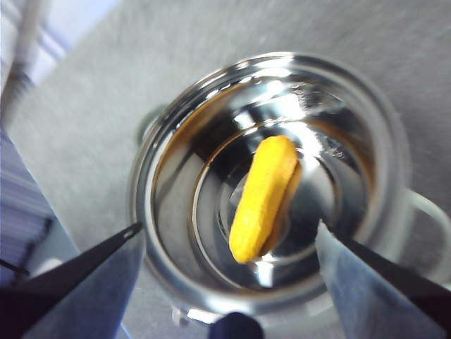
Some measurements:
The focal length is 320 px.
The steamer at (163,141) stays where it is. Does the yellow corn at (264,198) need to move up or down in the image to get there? Up
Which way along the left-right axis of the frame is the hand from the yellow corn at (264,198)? Left
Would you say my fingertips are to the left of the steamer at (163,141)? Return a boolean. False
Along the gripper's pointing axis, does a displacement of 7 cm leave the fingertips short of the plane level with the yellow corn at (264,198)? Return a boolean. True
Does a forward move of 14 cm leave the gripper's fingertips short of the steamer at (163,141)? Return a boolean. True
